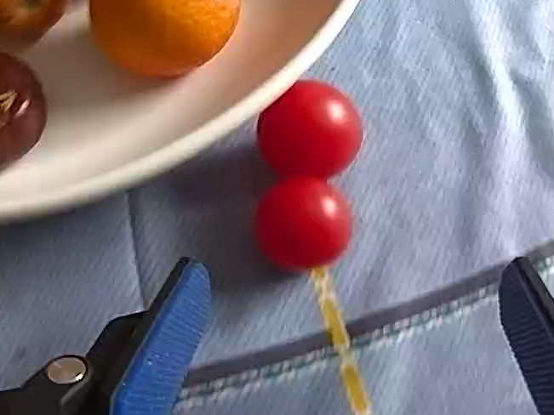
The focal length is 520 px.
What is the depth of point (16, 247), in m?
0.136
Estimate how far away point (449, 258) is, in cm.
15.7
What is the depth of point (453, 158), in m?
0.175
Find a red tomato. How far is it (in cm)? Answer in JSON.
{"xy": [311, 126], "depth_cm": 14.4}
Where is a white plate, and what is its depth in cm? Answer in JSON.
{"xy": [117, 130], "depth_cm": 14.8}
